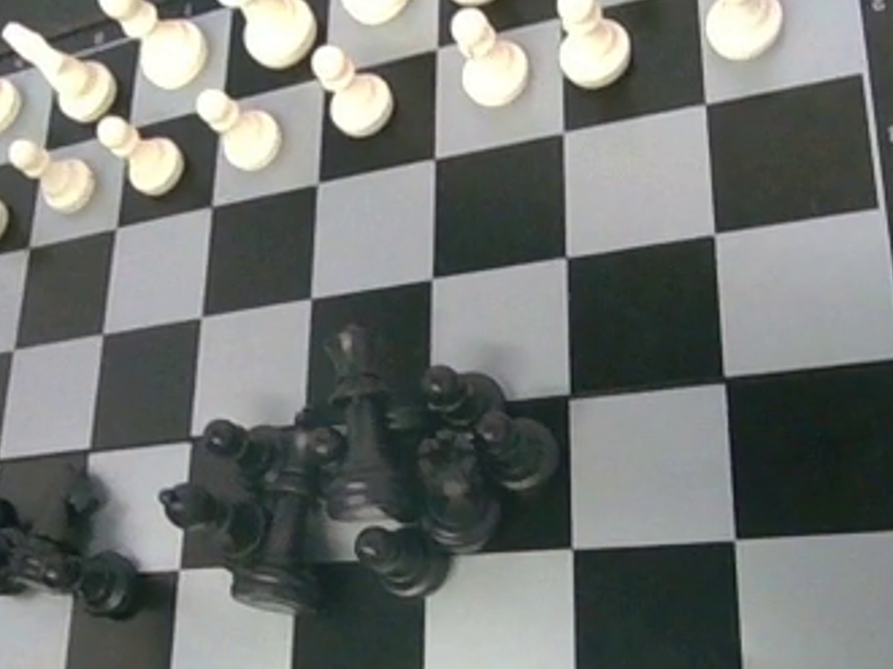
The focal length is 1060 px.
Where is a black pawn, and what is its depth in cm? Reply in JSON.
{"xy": [412, 567], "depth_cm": 21.5}
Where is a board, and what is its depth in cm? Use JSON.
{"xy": [694, 261], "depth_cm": 22.0}
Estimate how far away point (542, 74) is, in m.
0.248
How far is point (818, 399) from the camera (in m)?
0.201
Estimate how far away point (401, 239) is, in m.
0.250
